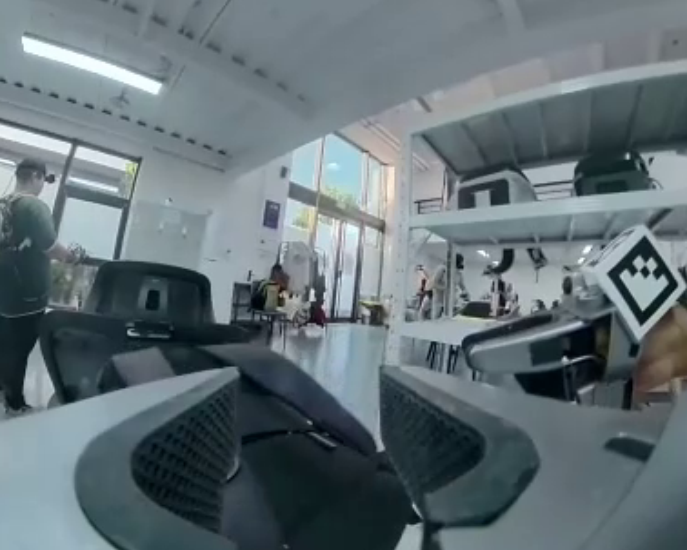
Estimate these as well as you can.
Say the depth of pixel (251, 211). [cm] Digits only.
432.6
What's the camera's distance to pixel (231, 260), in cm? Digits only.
372.0
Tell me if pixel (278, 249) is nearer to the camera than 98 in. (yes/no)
No
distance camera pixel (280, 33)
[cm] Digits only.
158.3
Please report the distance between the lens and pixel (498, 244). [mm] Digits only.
1407
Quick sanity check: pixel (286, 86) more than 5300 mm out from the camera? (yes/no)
No
